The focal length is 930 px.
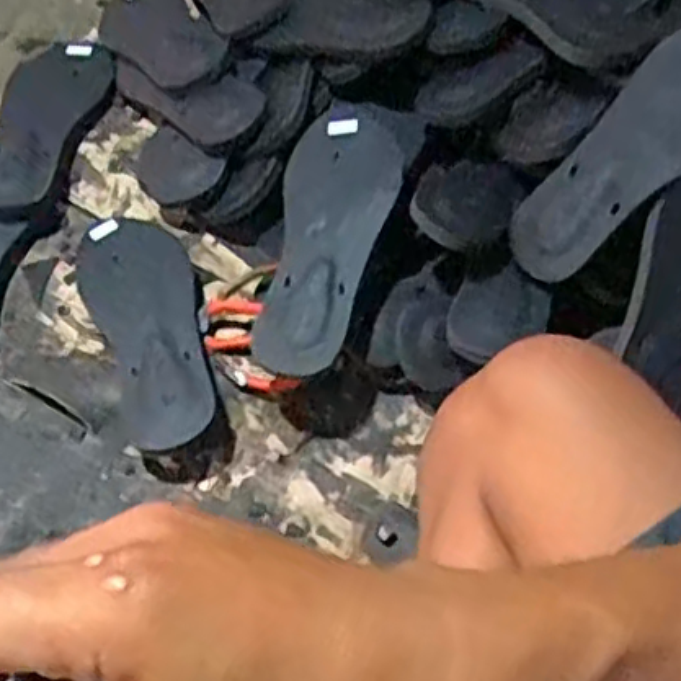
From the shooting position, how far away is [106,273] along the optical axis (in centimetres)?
77.4

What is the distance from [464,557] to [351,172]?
35.2 centimetres

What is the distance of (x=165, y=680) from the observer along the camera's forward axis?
0.21m

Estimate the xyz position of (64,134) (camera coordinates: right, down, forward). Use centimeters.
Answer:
(-25.3, -18.9, 84.8)

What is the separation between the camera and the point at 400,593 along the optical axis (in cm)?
25.6

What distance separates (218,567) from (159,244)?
1.908ft

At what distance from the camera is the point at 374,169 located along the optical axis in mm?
726

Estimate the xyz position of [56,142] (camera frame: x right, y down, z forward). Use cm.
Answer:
(-25.9, -18.0, 84.4)

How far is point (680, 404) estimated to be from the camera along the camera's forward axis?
78.9 centimetres

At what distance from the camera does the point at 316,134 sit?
0.76 m

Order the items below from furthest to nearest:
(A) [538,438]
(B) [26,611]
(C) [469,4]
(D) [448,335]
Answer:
(C) [469,4] → (D) [448,335] → (A) [538,438] → (B) [26,611]

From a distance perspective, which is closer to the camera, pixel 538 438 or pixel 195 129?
pixel 538 438

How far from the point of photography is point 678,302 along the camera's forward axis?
2.466 ft

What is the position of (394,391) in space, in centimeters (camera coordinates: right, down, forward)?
(4.4, 4.1, 75.7)

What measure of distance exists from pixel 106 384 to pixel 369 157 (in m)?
0.27

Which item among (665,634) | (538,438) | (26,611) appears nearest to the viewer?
(26,611)

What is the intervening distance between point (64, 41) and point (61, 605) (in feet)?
2.69

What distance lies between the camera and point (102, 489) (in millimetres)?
699

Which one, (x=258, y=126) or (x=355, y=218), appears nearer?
(x=355, y=218)

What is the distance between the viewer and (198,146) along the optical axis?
81.7 centimetres

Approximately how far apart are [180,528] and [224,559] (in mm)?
14

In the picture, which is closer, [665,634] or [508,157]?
[665,634]

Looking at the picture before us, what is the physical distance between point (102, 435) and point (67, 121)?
0.32 m
